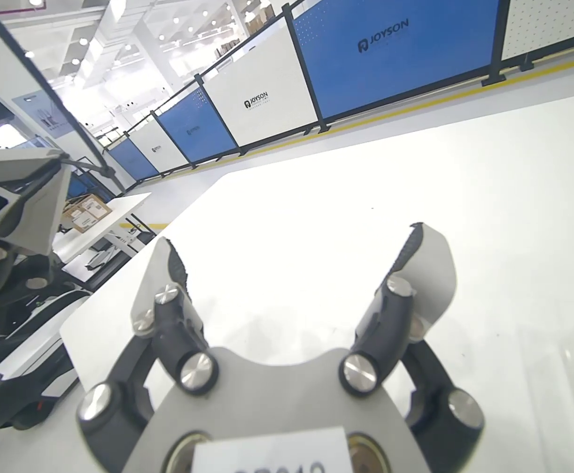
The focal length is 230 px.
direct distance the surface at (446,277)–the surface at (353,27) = 238.8 centimetres
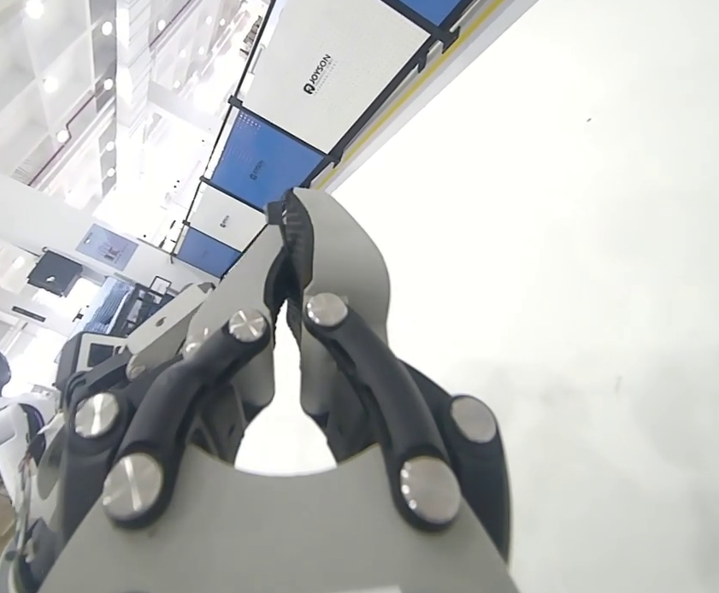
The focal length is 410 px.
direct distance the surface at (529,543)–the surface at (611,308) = 11.9 centimetres
